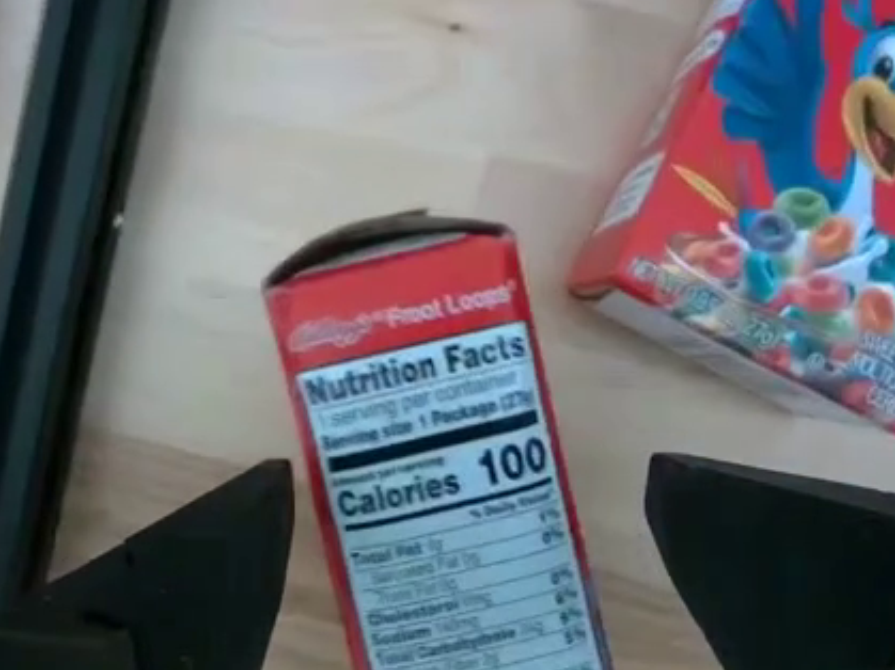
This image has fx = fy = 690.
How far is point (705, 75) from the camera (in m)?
0.15
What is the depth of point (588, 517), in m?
0.19
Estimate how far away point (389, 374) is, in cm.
11.1
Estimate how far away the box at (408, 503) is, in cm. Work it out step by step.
Real span ≈ 4.0 cm
Endpoints: (321, 524), (562, 467)
Span in pixels = √((562 − 321)² + (524 − 467)²) = 248 px
Depth = focal length × real span / span in pixels = 690 × 4.0 / 248 = 11.1 cm
